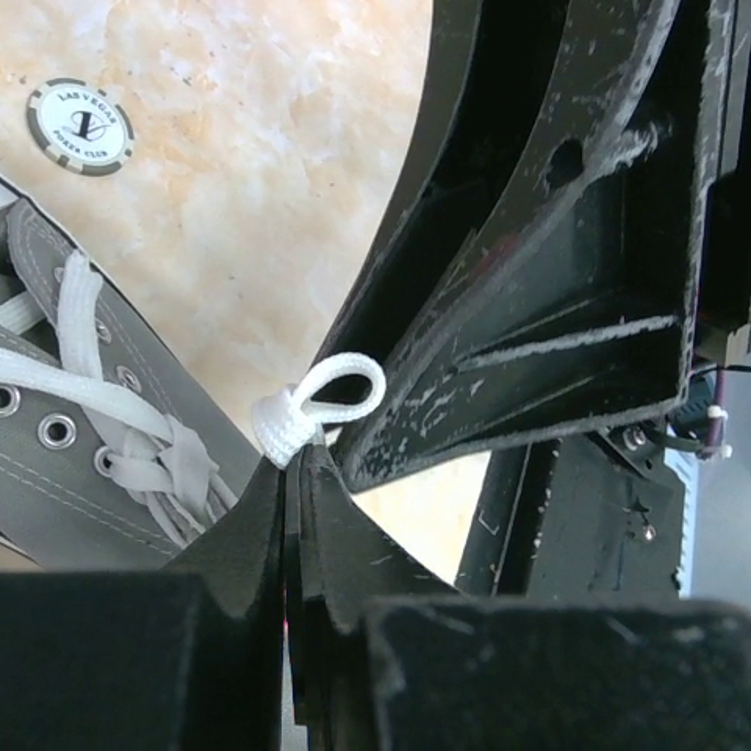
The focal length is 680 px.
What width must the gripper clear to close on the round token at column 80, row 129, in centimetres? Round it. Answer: 4 cm.
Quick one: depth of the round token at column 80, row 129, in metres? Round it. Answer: 0.25 m.
